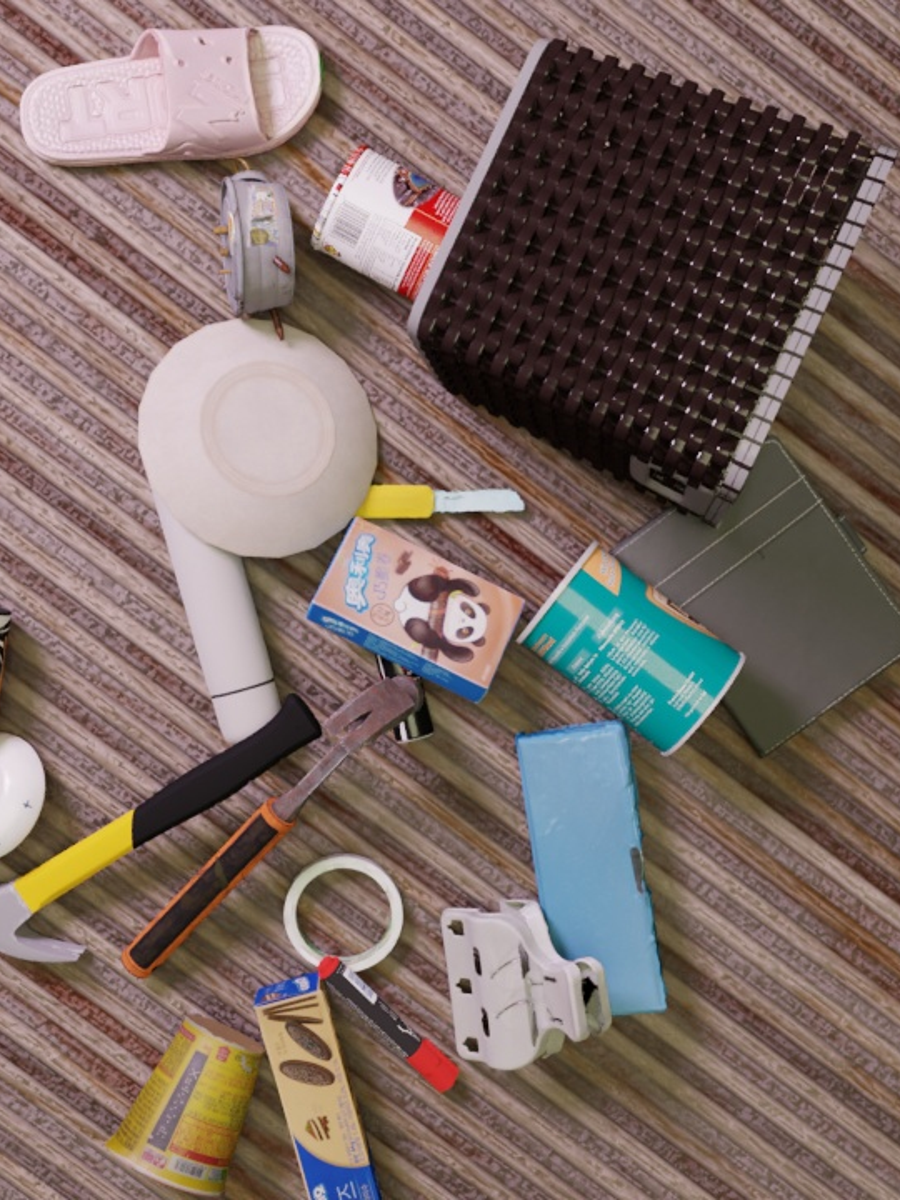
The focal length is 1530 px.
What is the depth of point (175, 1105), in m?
1.139
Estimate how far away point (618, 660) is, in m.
1.123
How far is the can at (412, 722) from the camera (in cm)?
120.9
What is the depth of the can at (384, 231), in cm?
117.0
